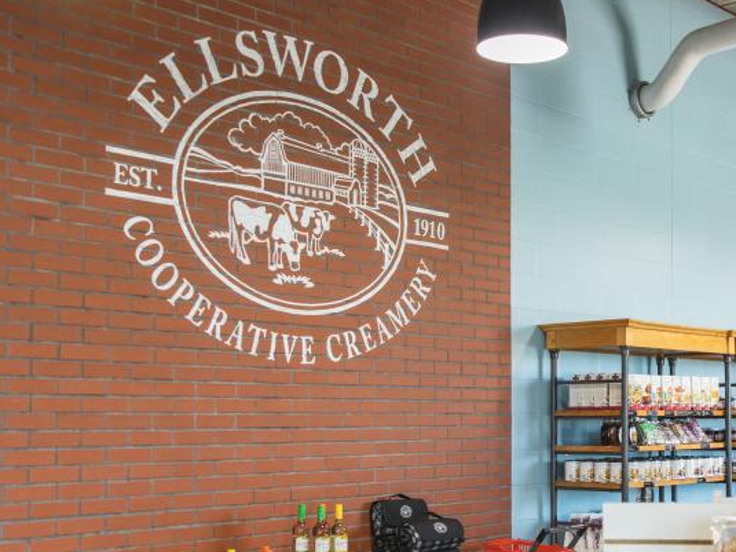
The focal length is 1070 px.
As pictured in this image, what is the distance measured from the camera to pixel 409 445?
5.87 metres

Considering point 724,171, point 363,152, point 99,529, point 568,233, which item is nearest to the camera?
point 99,529

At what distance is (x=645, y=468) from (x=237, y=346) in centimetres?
280

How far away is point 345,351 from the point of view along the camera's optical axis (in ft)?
18.4

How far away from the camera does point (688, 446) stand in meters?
6.74

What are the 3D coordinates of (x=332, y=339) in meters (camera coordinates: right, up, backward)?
(-0.17, -0.33, -5.56)

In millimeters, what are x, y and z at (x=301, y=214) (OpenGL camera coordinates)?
(-313, 298, -5488)

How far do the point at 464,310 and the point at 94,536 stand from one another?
8.14 ft

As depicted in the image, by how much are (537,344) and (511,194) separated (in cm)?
95

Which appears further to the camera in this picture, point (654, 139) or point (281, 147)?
point (654, 139)

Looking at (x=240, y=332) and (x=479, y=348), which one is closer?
(x=240, y=332)

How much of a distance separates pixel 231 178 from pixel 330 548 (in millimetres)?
1807

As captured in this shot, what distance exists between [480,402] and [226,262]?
1.88 metres

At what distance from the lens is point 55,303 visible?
4.68 m

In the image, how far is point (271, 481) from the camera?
526 cm

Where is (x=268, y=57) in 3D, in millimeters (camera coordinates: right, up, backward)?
(-457, 1047, -5464)

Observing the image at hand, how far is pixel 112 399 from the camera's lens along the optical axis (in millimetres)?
4775

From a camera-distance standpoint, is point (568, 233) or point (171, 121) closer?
point (171, 121)

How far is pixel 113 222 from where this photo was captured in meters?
4.88

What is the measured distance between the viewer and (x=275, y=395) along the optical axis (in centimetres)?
532

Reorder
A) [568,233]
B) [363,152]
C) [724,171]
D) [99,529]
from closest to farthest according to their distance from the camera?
1. [99,529]
2. [363,152]
3. [568,233]
4. [724,171]

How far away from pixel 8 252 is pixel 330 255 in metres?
1.58

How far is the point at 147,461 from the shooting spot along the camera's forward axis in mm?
4854
